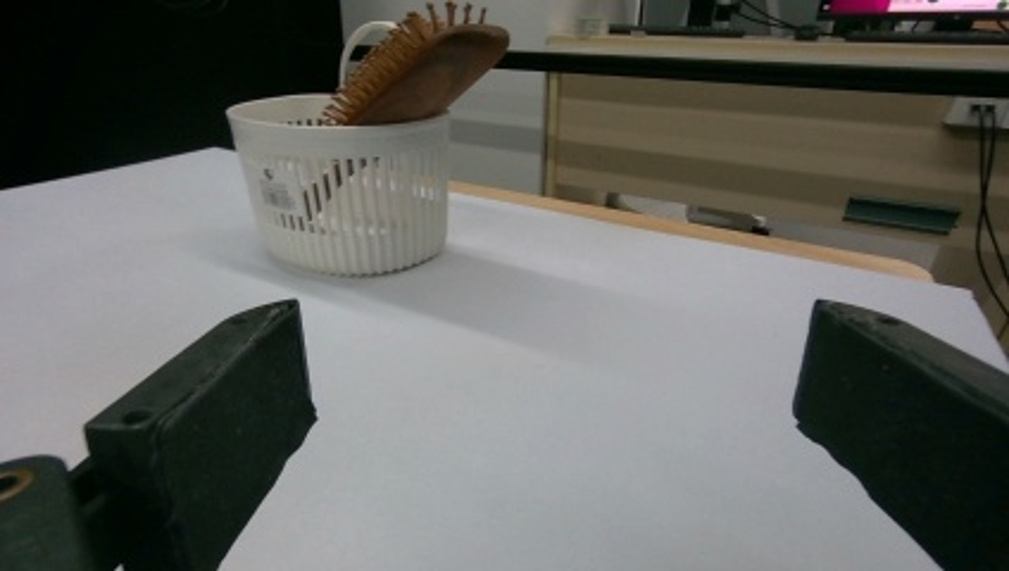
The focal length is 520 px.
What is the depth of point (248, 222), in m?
0.445
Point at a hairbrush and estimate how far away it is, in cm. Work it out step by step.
Location: (436, 53)
Edge pixels: (380, 40), (444, 108)
Span in the image = sqrt((444 - 380)^2 + (108 - 40)^2) = 93 px
Real span: about 5.3 cm
Distance from the camera = focal length * real span / span in the image = 520 * 5.3 / 93 = 29.6 cm
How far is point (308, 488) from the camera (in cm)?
19.3
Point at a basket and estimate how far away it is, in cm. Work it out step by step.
Location: (346, 184)
Edge pixels: (248, 185), (446, 185)
Span in the image = 446 - 248 = 198 px
Real span: about 13.2 cm
Distance from the camera = focal length * real span / span in the image = 520 * 13.2 / 198 = 34.7 cm
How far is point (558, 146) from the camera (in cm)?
155.8
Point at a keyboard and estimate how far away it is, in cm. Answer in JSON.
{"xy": [617, 29], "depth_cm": 144.0}
